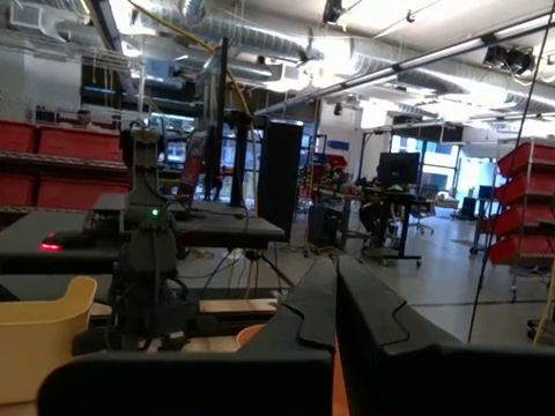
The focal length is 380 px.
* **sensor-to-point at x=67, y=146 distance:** 237 centimetres
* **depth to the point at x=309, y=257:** 459 centimetres
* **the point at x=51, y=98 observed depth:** 455 centimetres
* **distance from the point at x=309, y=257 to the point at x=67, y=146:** 297 centimetres
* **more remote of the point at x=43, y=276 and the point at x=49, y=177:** the point at x=49, y=177
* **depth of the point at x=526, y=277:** 434 centimetres
